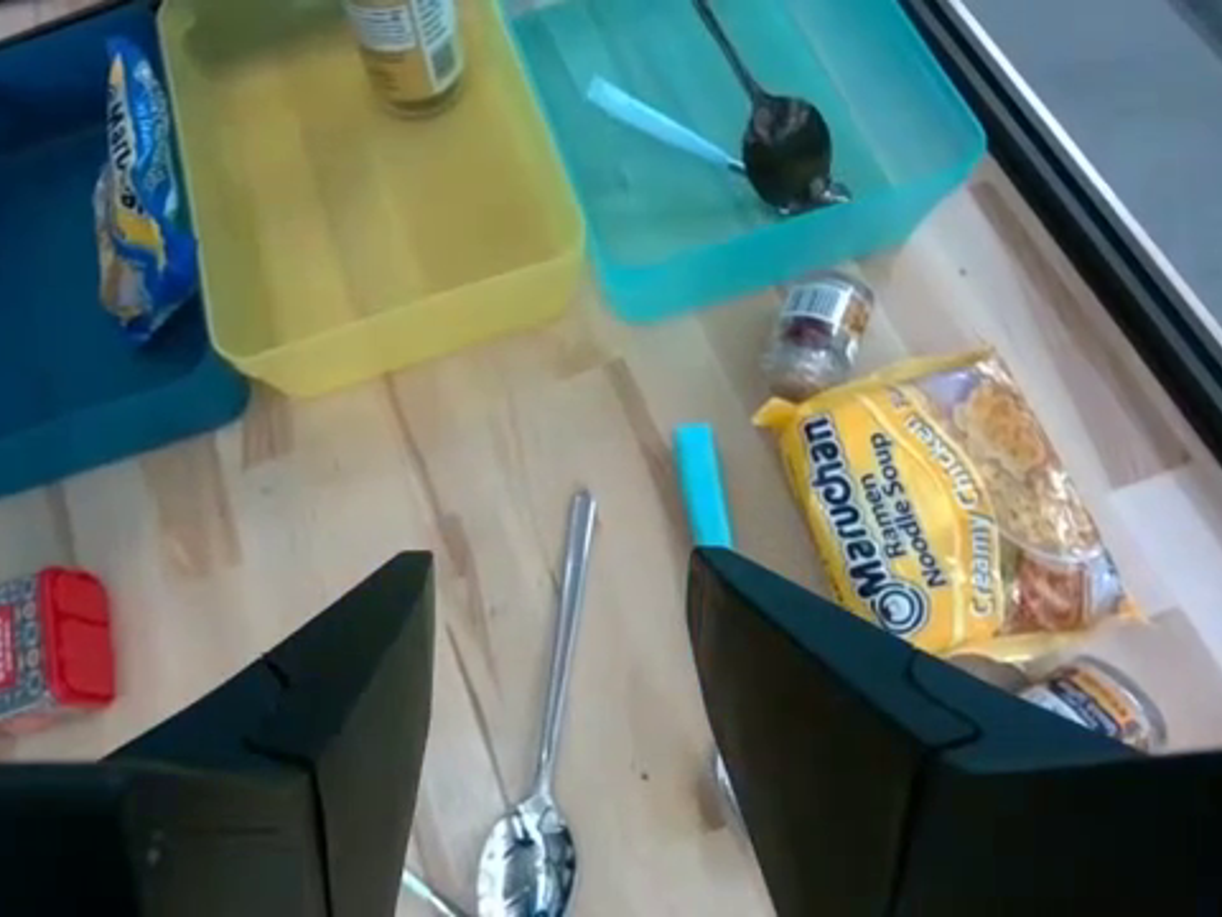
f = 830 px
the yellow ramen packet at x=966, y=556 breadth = 0.11 m
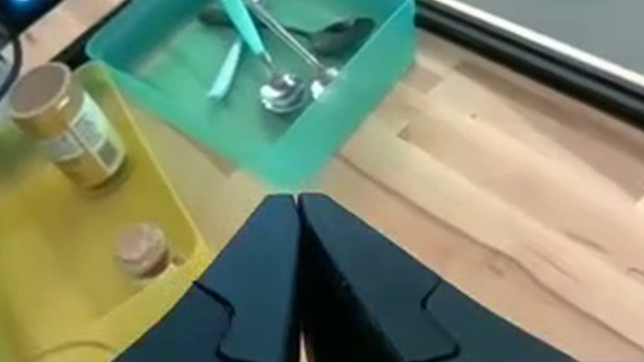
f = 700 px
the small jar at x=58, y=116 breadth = 0.06 m
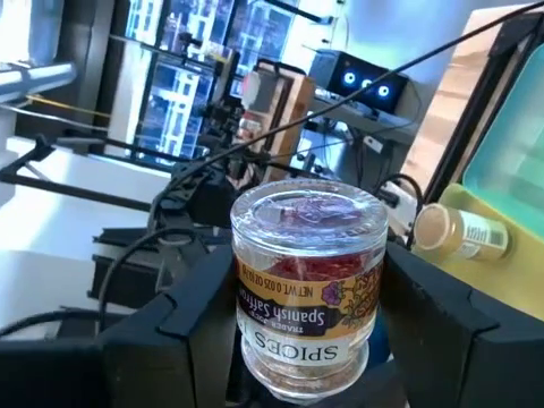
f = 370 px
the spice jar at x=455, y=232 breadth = 0.05 m
